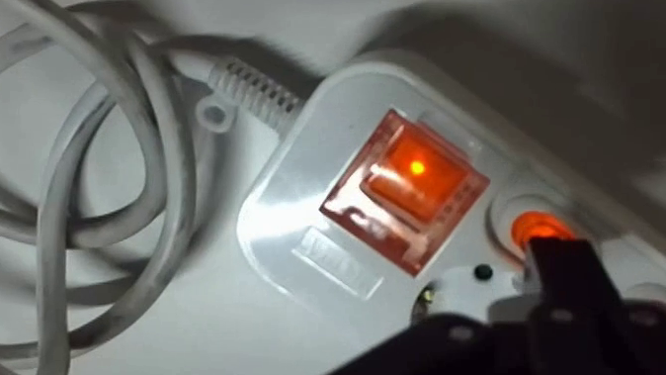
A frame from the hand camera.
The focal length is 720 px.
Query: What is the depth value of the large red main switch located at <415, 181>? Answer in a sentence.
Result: It's 7.3 inches away.
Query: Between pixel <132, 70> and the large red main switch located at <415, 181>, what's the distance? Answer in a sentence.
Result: I get 3.6 inches.
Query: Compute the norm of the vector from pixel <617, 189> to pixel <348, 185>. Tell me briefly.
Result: roughly 3.4 inches
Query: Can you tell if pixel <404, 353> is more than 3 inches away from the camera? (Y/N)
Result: Y
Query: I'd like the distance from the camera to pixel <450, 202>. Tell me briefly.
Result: Depth: 7.3 inches.
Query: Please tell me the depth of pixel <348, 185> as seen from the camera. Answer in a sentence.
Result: Pixel <348, 185> sits about 7.5 inches away.
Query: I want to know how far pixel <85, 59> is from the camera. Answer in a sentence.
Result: The camera is 8.4 inches from pixel <85, 59>.
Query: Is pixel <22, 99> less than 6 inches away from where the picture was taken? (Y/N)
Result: N
